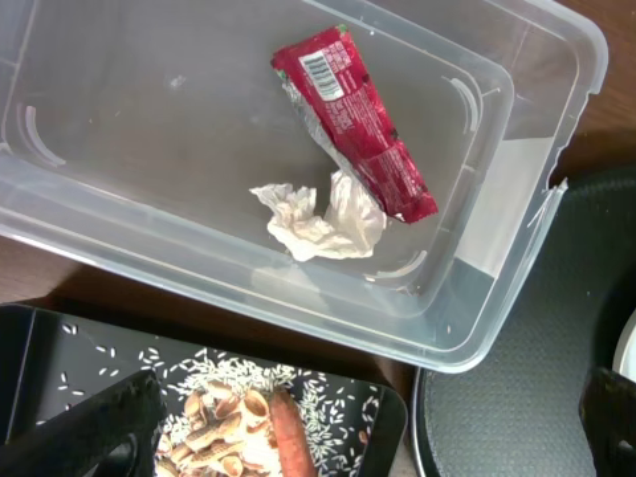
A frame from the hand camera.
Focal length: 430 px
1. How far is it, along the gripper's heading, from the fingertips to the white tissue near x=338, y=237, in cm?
It's 17.4 centimeters.
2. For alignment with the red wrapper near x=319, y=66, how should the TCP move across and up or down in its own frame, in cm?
The sideways and vertical offset from the gripper's axis to the red wrapper near x=319, y=66 is 3.5 centimeters to the left and 5.1 centimeters up.
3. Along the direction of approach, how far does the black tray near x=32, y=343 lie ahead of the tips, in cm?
I'd say 15.7 centimeters.
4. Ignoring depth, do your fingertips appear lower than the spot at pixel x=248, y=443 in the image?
No.
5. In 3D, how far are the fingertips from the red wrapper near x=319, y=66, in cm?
Close to 22.8 centimeters.
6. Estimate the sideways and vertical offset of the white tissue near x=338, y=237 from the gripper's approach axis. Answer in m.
Go 0.023 meters to the left and 0.047 meters down.
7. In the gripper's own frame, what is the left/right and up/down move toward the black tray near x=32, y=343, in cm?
The alignment correction needed for the black tray near x=32, y=343 in the end effector's frame is 23.3 centimeters to the left and 11.8 centimeters down.
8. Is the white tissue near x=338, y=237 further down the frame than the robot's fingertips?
No.
